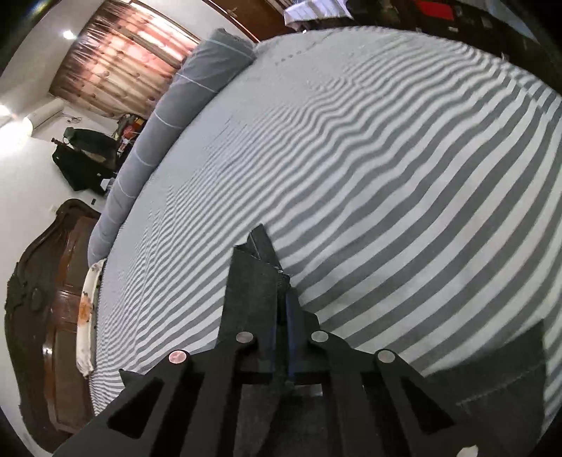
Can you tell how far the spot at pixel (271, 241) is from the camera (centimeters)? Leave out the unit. 20.6
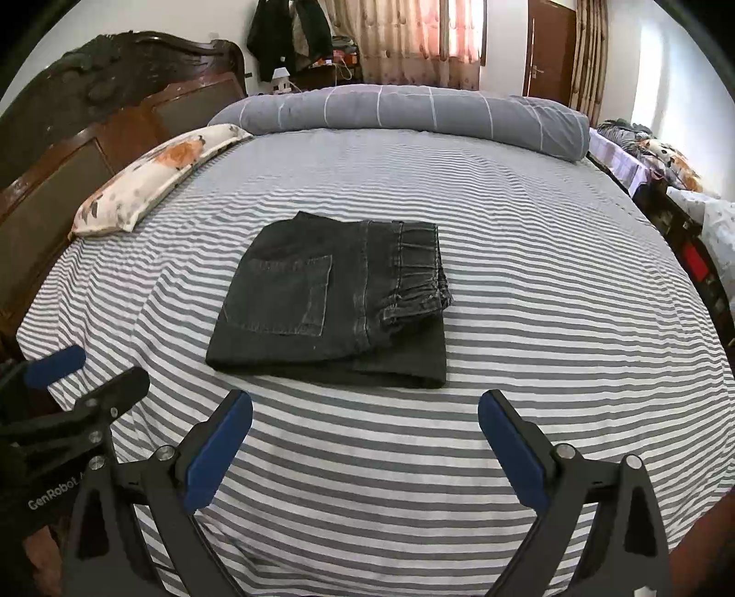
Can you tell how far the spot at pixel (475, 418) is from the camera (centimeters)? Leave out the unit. 23.7
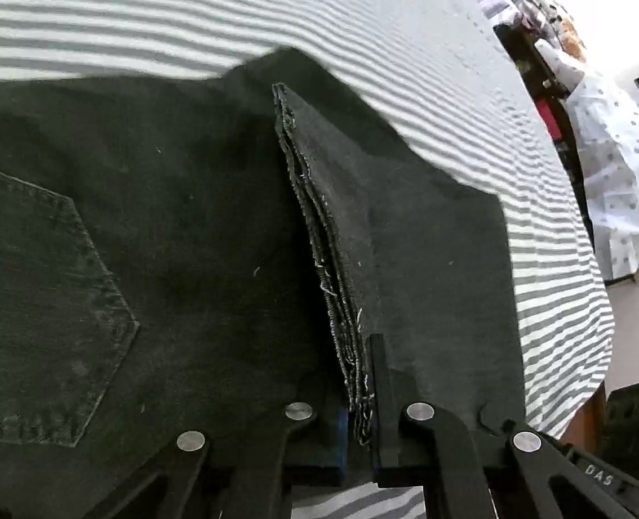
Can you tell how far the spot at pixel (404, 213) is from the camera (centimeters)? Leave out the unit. 19.3
